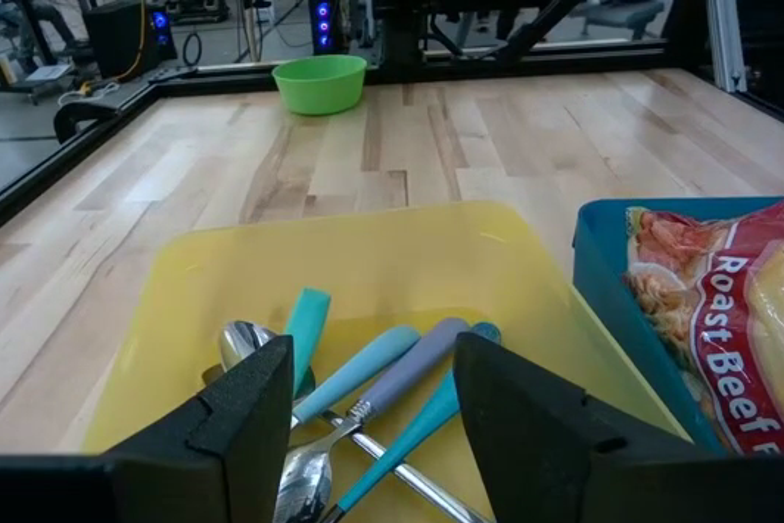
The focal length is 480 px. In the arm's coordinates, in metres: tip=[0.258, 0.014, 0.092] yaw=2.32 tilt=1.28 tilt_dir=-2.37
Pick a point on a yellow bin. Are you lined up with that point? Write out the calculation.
Yellow bin: pixel (417, 265)
Where the gripper would land, going straight down: below the image
Error right in the image ≈ 0.030 m
Error up in the image ≈ 0.136 m
Image right, in the arm's axes = (cos(yaw), sin(yaw)) = (cos(2.32), sin(2.32)) = (-0.681, 0.732)
Image up, in the arm's axes = (-sin(yaw), cos(yaw)) = (-0.732, -0.681)
Move = error right × image right + error up × image up = 0.030 × (-0.681, 0.732) + 0.136 × (-0.732, -0.681) = (-0.120, -0.071) m
Goal = tip + move = (0.258, 0.014) + (-0.120, -0.071) = (0.138, -0.057) m
Distance to move = √((-0.120)² + (-0.071)²) = 0.139 m
Lined up (within 0.02 m)? 0.139 ≥ 0.02, so no
